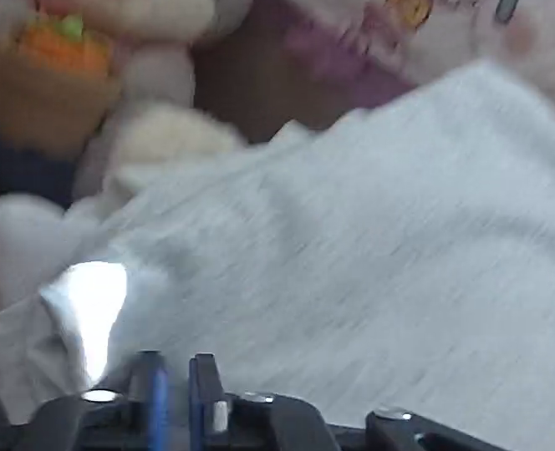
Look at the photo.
**Measure how far the spot at <521, 32> and the small tan toy basket located at <53, 84> are from each other.**
approximately 31.9 centimetres

**Tell me the distance from the camera to the spot at <176, 201>.**
approximately 18.4 centimetres

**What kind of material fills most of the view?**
Pale grey or white fabric

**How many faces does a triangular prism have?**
Five

**Can you tell how far the spot at <333, 164> is from the camera?**
approximately 20.9 centimetres

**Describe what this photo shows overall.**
A large piece of pale, wrinkled fabric fills much of the view, with a bright patch of light on its left side. Behind it at the upper left are what look like soft toys, and there is a pink and purple patterned area at the upper right. Dark gripper parts show along the bottom edge.

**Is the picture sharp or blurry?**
Fairly blurry

**Estimate how far from the lens the small tan toy basket located at <53, 84> is.**
approximately 36.7 centimetres

